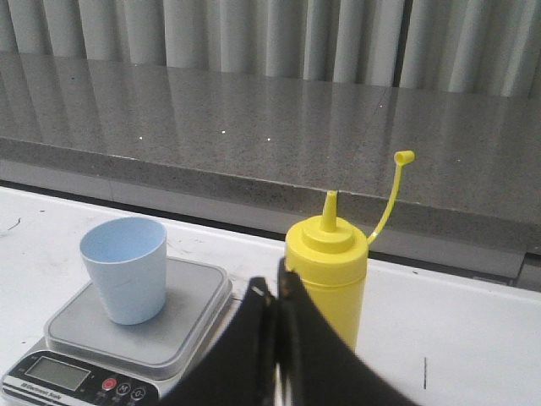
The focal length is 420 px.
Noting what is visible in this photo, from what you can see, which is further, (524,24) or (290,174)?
(524,24)

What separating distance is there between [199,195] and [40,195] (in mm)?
308

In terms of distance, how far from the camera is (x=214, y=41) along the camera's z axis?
1229mm

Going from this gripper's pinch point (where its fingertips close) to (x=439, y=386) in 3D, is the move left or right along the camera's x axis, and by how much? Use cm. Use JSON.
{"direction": "right", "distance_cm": 15.5}

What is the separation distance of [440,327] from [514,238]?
0.455ft

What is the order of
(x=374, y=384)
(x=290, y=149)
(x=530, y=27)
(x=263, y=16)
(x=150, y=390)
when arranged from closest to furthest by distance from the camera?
1. (x=374, y=384)
2. (x=150, y=390)
3. (x=290, y=149)
4. (x=530, y=27)
5. (x=263, y=16)

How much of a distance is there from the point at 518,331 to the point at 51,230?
61.9cm

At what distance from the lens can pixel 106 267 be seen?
0.35m

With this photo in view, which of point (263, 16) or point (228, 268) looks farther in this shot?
point (263, 16)

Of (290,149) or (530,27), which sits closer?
(290,149)

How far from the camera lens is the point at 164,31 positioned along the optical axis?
49.73 inches

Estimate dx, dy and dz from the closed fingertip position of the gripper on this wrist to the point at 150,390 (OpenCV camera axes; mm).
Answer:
(-102, 134, 236)

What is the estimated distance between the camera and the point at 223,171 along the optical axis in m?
0.59

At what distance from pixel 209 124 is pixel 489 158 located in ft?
1.57

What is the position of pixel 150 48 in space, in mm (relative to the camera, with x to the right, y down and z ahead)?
(-358, -439, 1271)

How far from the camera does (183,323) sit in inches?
15.76

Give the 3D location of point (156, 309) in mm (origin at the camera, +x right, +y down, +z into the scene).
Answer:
(-108, 112, 406)

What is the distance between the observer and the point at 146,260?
362mm

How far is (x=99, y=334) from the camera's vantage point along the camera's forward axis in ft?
1.27

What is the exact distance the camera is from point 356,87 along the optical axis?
1.09 metres

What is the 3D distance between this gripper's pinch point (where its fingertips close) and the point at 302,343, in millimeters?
38

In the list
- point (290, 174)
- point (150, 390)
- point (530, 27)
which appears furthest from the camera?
point (530, 27)

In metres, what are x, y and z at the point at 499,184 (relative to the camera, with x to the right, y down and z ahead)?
(0.309, -0.011, 0.562)

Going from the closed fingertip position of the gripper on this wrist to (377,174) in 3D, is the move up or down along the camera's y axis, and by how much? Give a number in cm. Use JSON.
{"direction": "up", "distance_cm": 5.8}

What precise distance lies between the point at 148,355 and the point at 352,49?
3.079 feet

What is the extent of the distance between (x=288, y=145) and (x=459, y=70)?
0.58 m

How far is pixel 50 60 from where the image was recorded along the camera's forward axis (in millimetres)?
1324
